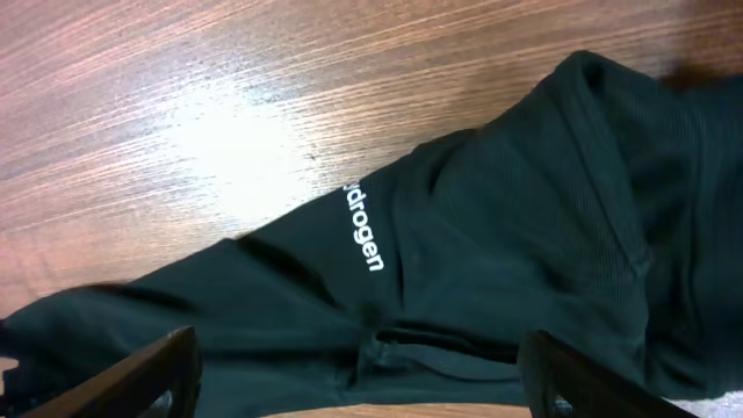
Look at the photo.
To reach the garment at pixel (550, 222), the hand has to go right.
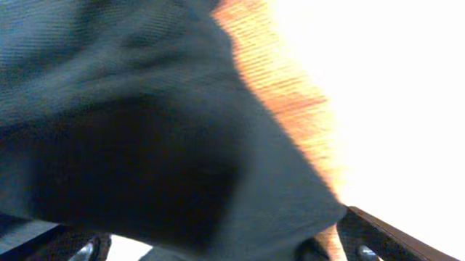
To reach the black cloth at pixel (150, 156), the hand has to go left.
